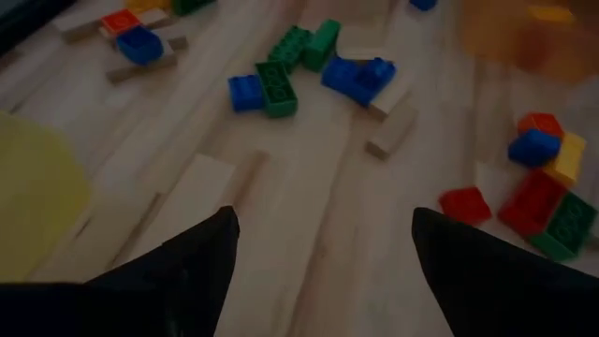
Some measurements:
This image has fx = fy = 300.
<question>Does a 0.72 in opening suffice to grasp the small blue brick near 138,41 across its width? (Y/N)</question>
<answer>N.</answer>
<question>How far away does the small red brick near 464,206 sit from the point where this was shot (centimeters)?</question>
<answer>27.6 cm.</answer>
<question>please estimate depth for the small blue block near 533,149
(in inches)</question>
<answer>12.3 in.</answer>
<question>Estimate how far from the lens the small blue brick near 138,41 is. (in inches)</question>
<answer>12.2 in.</answer>
